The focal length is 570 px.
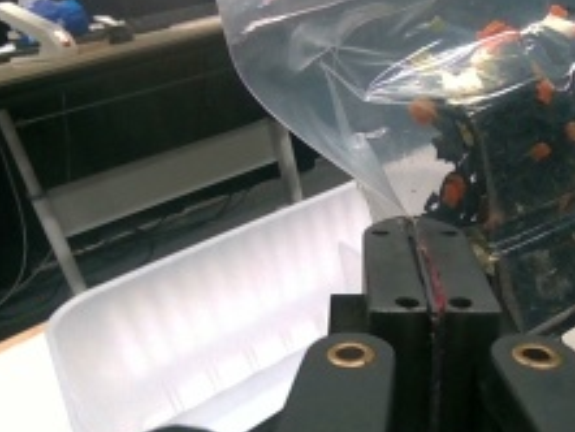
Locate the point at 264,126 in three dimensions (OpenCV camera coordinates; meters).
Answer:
(-0.072, -0.298, 1.921)

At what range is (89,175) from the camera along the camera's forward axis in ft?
5.537

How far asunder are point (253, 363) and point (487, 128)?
26.8 centimetres

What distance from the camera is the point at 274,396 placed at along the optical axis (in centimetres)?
33.8

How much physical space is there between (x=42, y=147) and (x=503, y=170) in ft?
5.401

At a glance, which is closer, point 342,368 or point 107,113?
point 342,368

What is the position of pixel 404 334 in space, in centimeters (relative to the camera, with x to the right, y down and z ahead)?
(1.7, 1.7, 7.8)

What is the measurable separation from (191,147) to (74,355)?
1.565m

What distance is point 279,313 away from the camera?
359 millimetres

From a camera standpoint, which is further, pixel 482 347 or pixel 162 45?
pixel 162 45

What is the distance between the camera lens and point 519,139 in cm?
12.5

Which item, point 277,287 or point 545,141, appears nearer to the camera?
point 545,141

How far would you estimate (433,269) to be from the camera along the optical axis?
0.089 meters

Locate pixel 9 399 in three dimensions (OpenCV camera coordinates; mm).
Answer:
(-182, 121, 390)

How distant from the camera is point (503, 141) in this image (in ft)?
0.407

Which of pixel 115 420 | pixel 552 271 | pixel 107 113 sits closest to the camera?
pixel 552 271

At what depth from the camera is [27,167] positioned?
5.043 feet

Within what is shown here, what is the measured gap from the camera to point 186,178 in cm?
183.0

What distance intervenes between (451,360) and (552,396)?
0.020m

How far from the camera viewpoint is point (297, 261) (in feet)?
1.172

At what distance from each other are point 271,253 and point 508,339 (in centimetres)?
27.9

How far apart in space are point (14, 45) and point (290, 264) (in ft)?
3.745

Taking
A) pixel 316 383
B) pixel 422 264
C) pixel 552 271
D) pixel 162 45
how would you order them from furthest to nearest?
pixel 162 45
pixel 552 271
pixel 422 264
pixel 316 383
